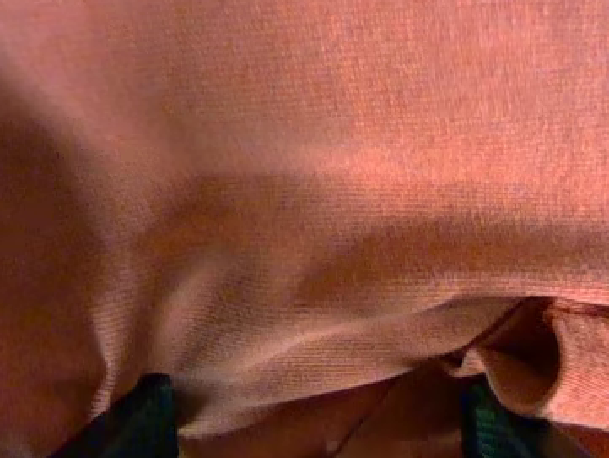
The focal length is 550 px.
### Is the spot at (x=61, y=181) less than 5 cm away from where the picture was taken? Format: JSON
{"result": false}

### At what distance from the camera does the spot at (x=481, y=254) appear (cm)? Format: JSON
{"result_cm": 7.9}

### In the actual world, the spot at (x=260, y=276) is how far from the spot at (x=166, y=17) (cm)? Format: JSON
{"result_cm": 3.9}

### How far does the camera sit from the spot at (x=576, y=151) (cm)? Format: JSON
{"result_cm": 7.2}

